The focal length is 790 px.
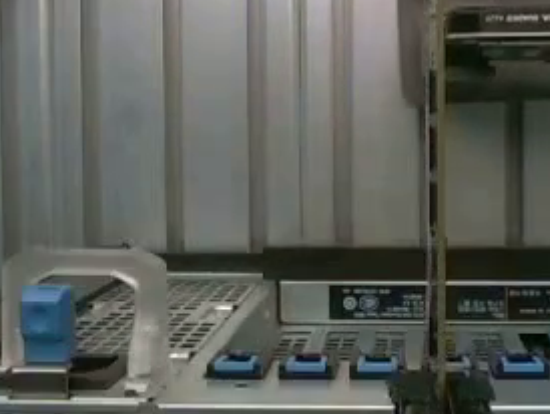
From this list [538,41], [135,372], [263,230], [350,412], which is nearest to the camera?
[350,412]

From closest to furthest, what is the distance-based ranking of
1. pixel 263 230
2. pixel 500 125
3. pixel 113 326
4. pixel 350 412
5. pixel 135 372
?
pixel 350 412, pixel 135 372, pixel 113 326, pixel 500 125, pixel 263 230

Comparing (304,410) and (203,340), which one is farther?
(203,340)

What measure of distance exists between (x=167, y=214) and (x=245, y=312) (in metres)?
0.09

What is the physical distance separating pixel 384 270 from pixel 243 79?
0.11 m

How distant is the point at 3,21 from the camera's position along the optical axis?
0.39 metres

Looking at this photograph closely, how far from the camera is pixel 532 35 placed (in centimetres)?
27.2

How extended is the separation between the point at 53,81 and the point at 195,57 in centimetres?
6.9

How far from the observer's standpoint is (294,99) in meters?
0.37

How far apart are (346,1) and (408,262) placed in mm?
122

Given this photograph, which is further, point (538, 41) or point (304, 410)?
point (538, 41)

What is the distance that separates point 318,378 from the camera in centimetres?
22.7

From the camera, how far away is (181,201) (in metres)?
0.38

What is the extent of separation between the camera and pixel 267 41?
365mm

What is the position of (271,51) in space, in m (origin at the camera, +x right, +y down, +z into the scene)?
(-0.001, -0.072, 0.365)

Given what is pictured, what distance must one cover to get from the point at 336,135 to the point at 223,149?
0.05 meters

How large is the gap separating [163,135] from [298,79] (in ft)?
0.22

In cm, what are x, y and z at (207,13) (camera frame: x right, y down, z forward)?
(-3.1, -9.0, 36.8)

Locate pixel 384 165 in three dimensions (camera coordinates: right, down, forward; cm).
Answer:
(5.1, -1.9, 36.2)

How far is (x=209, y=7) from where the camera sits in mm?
368

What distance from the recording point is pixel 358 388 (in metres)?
0.22

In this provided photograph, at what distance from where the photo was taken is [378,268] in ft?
1.16

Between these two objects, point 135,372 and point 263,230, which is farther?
point 263,230
